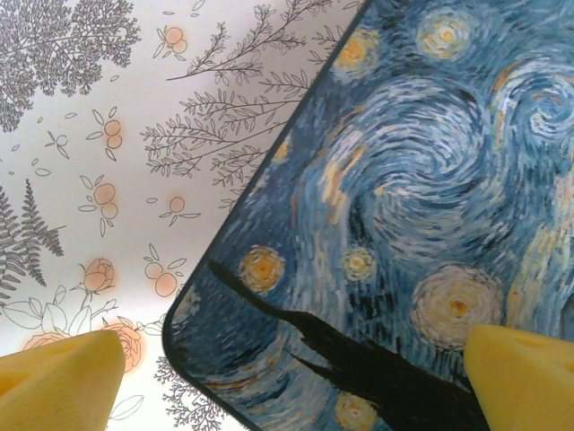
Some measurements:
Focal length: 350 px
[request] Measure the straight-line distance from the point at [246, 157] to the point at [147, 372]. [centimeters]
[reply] Close to 12.3 cm.
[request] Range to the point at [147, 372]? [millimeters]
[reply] It's roughly 181 mm from the lens.
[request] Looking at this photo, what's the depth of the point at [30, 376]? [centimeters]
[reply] Its depth is about 6.9 cm.
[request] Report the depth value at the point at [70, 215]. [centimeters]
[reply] About 19.3 cm.
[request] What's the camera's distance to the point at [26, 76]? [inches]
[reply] Roughly 8.0 in.
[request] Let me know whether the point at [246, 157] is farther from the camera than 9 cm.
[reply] yes
